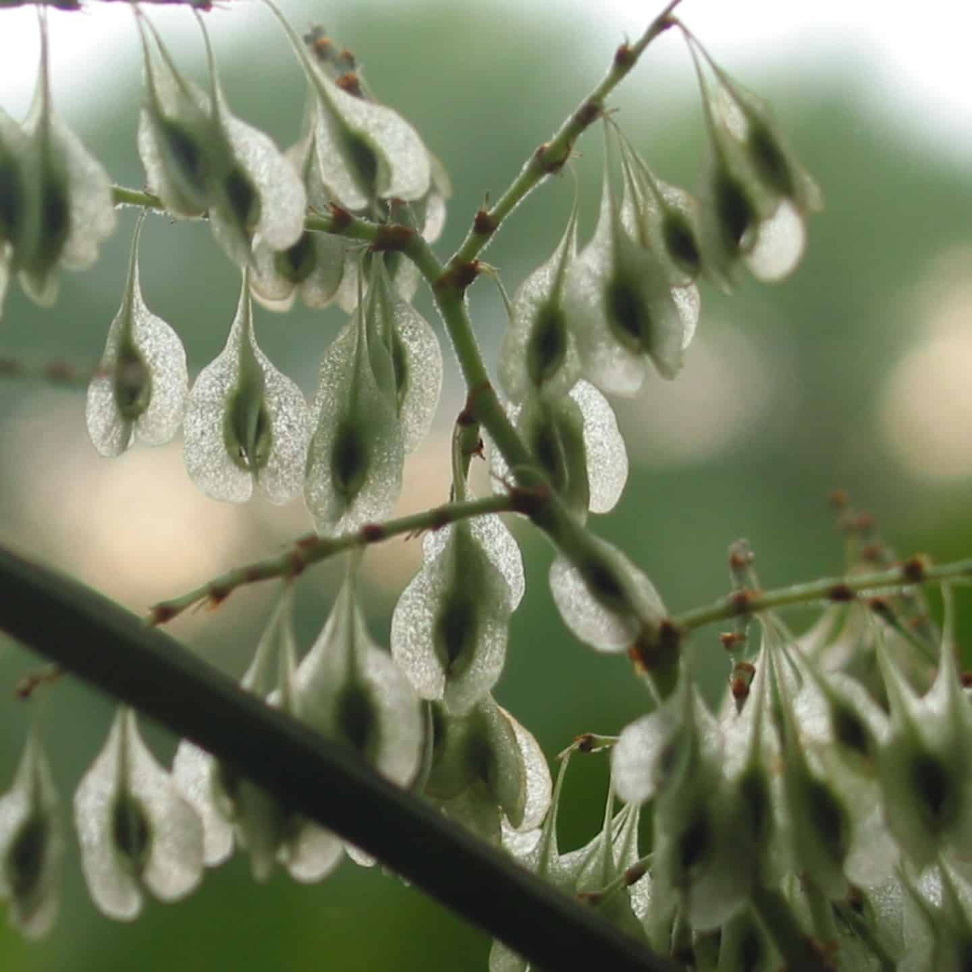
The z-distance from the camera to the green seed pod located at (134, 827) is 0.09 m.
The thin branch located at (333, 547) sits 0.09 m from the camera.
